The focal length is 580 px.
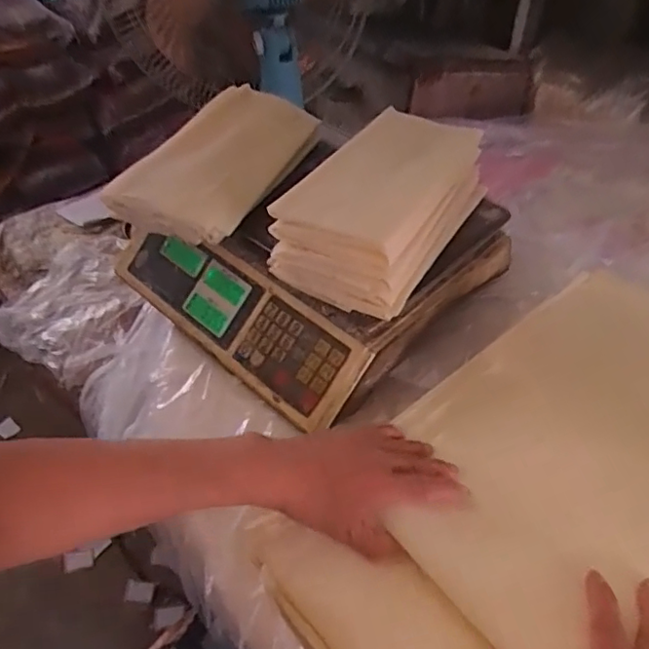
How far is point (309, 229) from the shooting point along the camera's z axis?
0.479 meters

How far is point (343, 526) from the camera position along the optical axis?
416mm

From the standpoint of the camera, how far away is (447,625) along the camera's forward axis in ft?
1.261

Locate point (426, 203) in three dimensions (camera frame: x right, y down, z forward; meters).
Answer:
(0.088, -0.104, 0.502)

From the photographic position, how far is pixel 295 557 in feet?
1.389

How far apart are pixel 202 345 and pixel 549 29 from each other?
0.899m

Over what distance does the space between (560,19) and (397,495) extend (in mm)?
1008

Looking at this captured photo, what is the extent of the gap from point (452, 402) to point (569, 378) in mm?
115

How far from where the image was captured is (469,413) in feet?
1.693

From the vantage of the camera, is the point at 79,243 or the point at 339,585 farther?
the point at 79,243

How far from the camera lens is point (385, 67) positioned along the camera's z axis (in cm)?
101.6

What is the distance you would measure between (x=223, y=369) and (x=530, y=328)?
309mm

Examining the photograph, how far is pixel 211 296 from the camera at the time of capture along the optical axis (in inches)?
24.04

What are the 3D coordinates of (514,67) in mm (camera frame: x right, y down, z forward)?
(326, -442, 1004)

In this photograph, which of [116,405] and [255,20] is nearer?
[116,405]

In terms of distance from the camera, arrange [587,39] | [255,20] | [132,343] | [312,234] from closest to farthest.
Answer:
[312,234] → [132,343] → [255,20] → [587,39]

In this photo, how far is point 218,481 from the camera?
1.298ft

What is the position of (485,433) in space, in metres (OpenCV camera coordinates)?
(0.138, 0.093, 0.501)

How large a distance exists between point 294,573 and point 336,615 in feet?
0.132

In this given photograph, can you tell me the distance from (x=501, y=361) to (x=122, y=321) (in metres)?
0.474

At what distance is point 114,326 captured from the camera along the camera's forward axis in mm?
735

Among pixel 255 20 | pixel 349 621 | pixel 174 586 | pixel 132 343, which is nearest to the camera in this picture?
pixel 349 621

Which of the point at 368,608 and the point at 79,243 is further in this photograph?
the point at 79,243
